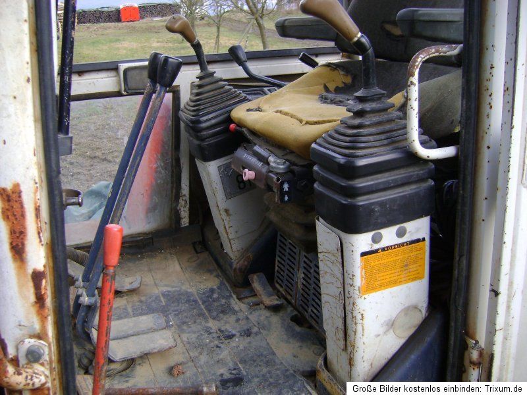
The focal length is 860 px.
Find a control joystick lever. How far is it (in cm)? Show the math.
Position in the image: (246, 68)
Edges: (228, 49), (282, 87)
Size in the image = √((282 - 228)² + (87 - 49)²) = 66 px
True size ≈ 17.7 cm
Depth = focal length × true size / size in the image = 860 × 17.7 / 66 = 230.6 cm
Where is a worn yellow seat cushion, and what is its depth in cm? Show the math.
Position in the image: (317, 119)
Edges: (230, 115), (460, 99)
Size in the image = √((460 - 230)² + (115 - 99)²) = 231 px
True size ≈ 48.8 cm
Depth = focal length × true size / size in the image = 860 × 48.8 / 231 = 181.7 cm
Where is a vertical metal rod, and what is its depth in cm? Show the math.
Position in the image: (122, 201)
Edges: (78, 333), (161, 86)
Size in the image = √((161 - 78)² + (333 - 86)²) = 261 px
True size ≈ 50.9 cm
Depth = focal length × true size / size in the image = 860 × 50.9 / 261 = 167.7 cm
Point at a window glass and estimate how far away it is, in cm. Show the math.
Position in the image: (104, 162)
Edges: (114, 97), (125, 233)
Size in the image = √((125 - 114)² + (233 - 97)²) = 136 px
True size ≈ 36.0 cm
Depth = focal length × true size / size in the image = 860 × 36.0 / 136 = 227.6 cm
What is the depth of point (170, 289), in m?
2.187
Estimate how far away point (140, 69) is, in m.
2.220
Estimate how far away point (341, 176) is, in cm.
154.5
